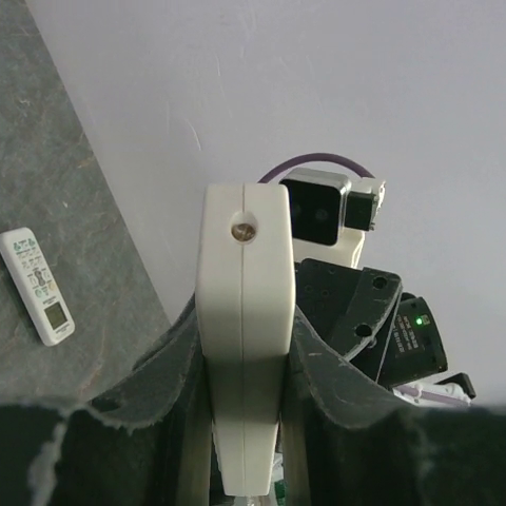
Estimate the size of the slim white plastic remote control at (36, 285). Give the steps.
Actual span ≈ 13.0 cm
Edge pixels: (11, 231), (62, 339)
Span in pixels = sqrt((62 - 11)^2 + (339 - 231)^2) = 119 px
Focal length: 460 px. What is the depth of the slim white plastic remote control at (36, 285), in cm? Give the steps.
Depth = focal length * actual span / span in pixels = 460 * 13.0 / 119 = 50.3 cm
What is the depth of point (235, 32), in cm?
72.6
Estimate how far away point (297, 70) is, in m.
0.73
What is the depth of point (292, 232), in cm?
29.9
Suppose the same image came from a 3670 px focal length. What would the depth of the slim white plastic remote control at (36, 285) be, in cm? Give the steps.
Depth = focal length * actual span / span in pixels = 3670 * 13.0 / 119 = 400.9 cm
